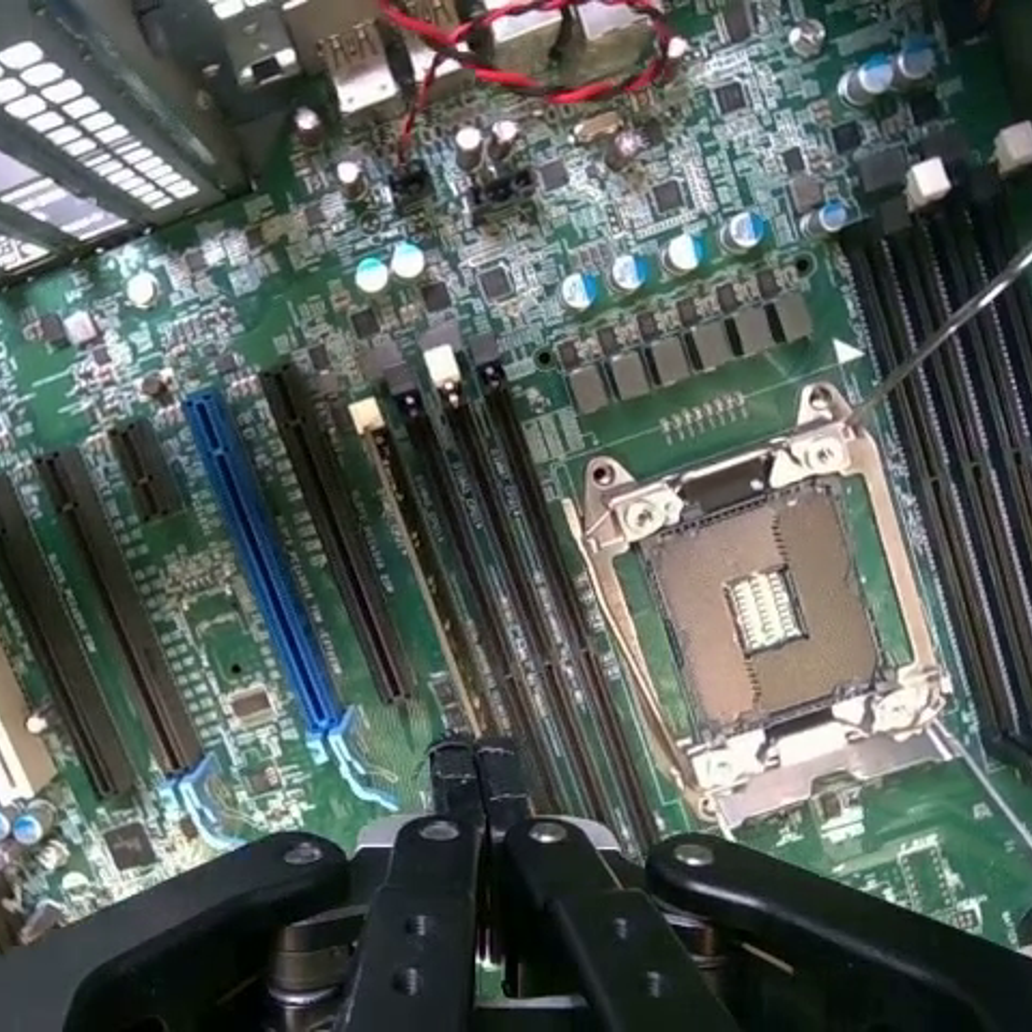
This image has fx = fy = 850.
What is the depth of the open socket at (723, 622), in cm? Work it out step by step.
True size ≈ 7.7 cm
Edges: (621, 657), (910, 559)
Size in pixels = √((910 − 621)² + (657 − 559)²) = 305 px
Depth = focal length × true size / size in pixels = 850 × 7.7 / 305 = 21.5 cm
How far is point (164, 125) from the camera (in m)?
0.158
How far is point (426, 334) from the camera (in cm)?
20.4
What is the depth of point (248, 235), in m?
0.209
